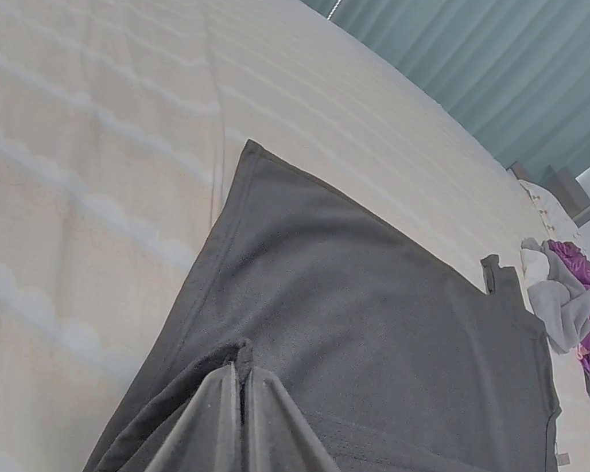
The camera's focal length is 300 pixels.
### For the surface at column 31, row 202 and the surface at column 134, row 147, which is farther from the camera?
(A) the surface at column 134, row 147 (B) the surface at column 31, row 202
(A) the surface at column 134, row 147

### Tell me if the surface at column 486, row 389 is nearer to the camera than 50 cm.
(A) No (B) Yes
(B) Yes

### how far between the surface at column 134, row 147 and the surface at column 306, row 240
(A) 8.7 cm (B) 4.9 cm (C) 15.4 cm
(C) 15.4 cm

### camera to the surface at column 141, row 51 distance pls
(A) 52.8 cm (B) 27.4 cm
(B) 27.4 cm

